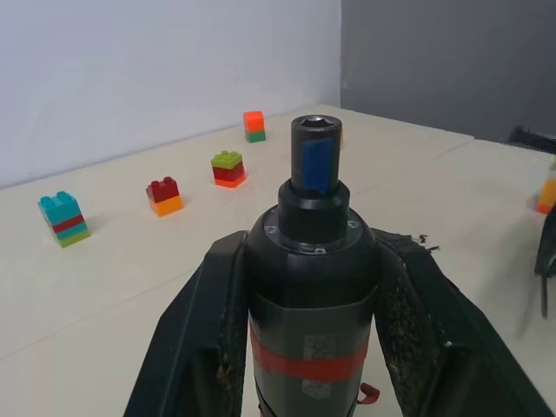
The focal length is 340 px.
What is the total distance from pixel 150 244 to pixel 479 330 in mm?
339

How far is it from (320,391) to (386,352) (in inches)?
0.80

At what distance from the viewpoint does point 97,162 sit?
598 millimetres

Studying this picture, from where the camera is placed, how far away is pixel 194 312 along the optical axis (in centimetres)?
6.4

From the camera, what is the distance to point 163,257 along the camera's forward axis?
1.096ft

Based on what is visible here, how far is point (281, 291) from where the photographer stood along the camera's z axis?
0.247 feet

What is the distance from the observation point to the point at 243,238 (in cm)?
8.8

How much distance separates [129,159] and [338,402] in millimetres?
588

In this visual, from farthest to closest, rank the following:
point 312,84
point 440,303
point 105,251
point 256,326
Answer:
point 312,84
point 105,251
point 256,326
point 440,303

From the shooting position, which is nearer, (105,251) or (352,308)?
(352,308)

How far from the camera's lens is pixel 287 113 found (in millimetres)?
786

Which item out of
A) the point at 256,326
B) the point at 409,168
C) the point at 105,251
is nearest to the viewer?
the point at 256,326

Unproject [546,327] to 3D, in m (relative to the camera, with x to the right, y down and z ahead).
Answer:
(0.177, 0.078, 0.223)

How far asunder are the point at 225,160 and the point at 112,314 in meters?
0.25

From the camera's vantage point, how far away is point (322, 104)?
0.83 m

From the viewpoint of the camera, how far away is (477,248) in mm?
304

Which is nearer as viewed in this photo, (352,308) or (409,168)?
(352,308)

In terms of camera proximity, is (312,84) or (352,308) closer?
(352,308)

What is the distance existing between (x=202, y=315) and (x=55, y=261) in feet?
1.15

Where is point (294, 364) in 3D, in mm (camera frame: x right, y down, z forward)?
(4, 38, 83)

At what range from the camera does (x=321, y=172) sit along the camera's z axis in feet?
0.24

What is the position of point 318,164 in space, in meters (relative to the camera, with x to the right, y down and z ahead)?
(0.008, -0.010, 0.071)
